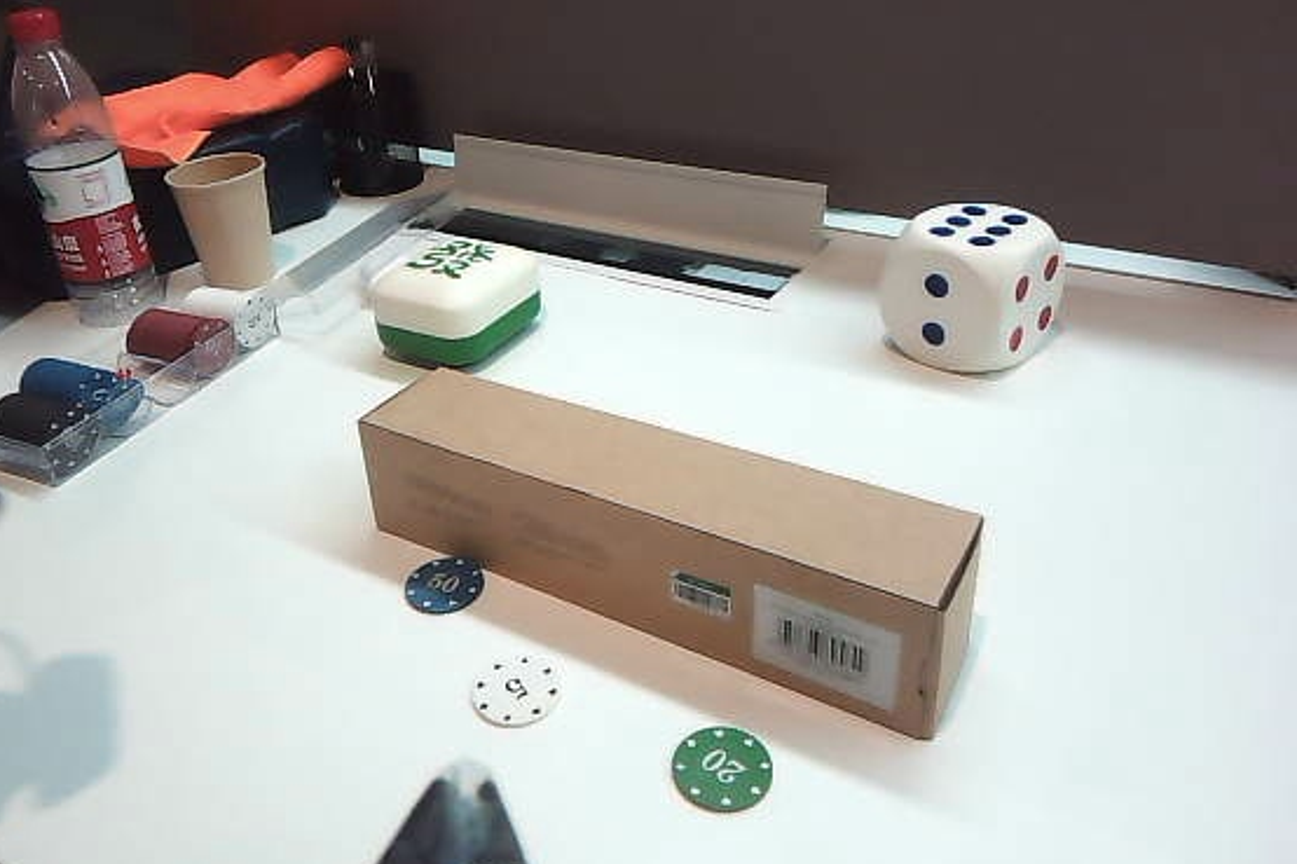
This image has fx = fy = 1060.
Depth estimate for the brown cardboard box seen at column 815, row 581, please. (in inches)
Close to 16.3 inches.
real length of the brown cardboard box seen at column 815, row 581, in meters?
close to 0.290 meters
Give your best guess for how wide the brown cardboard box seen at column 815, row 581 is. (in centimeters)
8.8 centimeters
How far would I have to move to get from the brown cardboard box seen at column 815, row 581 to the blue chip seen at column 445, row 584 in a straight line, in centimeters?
I get 18.8 centimeters.
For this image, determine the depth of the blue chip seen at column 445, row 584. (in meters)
Approximately 0.518 meters.
